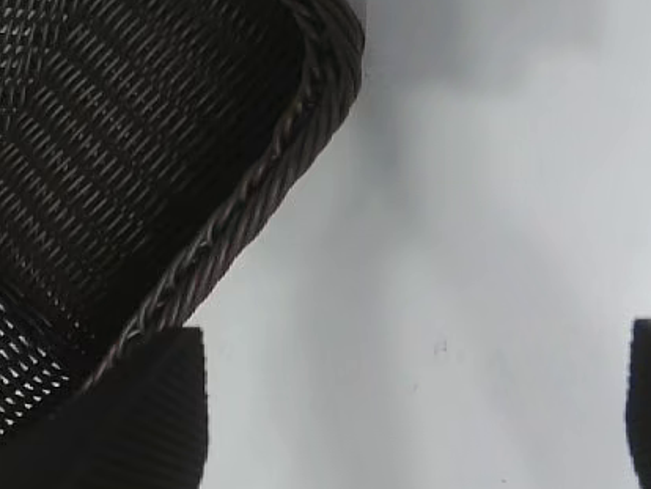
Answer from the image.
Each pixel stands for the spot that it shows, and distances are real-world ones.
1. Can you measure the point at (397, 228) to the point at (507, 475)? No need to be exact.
About 11 cm.
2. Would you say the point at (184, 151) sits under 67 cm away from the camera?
Yep.
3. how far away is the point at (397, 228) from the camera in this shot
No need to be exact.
About 32 cm.
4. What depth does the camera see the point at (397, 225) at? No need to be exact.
About 32 cm.
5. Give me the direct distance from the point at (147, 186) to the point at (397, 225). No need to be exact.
About 11 cm.
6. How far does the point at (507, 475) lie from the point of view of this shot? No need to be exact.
About 32 cm.
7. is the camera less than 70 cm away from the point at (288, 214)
Yep.
